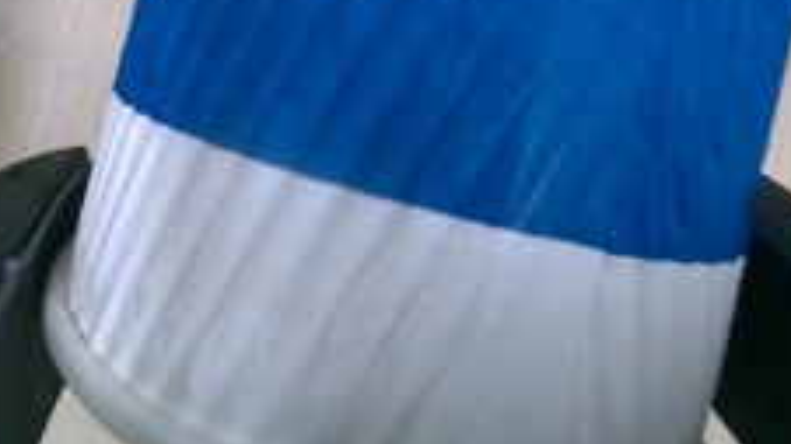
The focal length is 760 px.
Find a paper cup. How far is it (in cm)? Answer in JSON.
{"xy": [393, 281], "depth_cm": 5.9}
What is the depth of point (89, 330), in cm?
6.8
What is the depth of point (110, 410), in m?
0.064
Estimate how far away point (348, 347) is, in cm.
5.9
